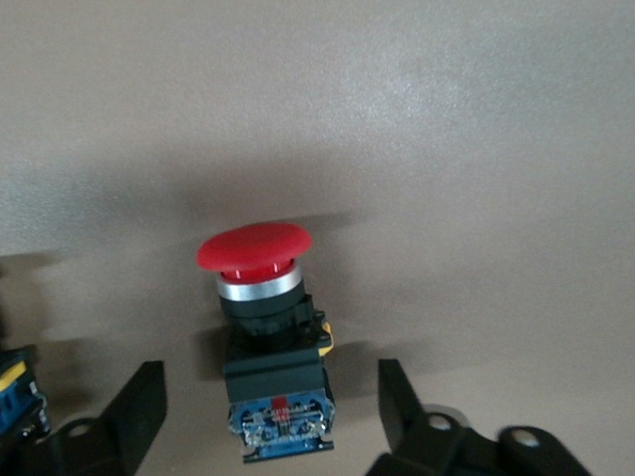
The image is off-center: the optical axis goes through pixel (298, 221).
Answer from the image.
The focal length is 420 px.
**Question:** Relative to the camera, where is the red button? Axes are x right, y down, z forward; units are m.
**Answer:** (-0.014, 0.010, 0.137)

